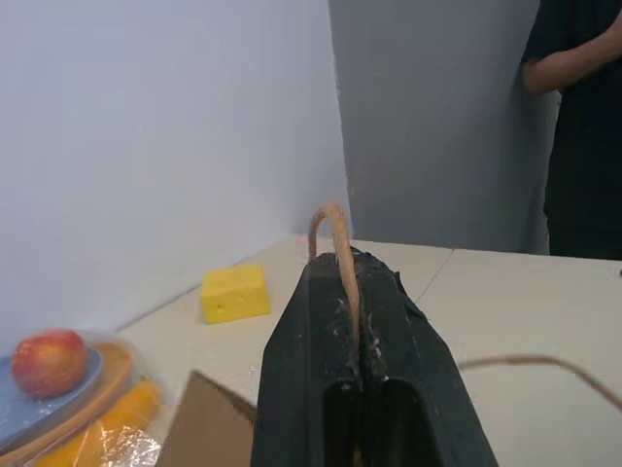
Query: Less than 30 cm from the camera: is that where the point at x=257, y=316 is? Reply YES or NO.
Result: NO
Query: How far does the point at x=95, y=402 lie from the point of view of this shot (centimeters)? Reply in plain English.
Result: The distance between the lens and the point at x=95, y=402 is 36.3 cm.
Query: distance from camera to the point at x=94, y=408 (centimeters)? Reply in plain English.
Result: In camera coordinates, the point at x=94, y=408 has a depth of 36.1 cm.
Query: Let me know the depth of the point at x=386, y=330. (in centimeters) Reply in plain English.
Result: The range from the camera to the point at x=386, y=330 is 6.3 cm.
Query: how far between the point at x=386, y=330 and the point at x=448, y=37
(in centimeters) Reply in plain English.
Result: Straight-line distance, the point at x=386, y=330 to the point at x=448, y=37: 97.4 cm.
